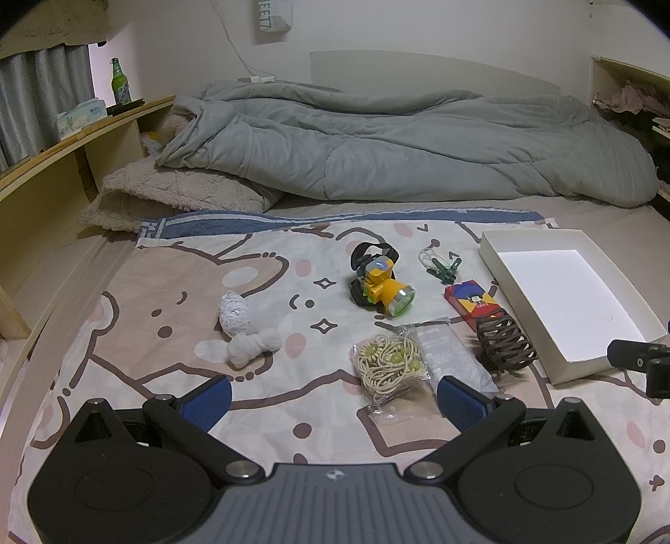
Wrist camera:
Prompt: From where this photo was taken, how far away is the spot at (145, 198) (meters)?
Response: 0.581 m

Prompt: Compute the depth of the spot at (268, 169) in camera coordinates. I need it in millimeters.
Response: 655 mm

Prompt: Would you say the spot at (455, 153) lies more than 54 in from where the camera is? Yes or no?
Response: no

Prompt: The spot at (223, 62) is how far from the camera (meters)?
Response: 0.875 m

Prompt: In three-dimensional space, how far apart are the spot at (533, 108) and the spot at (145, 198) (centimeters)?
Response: 130.9 cm

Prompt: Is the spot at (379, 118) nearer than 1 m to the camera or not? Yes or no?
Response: yes

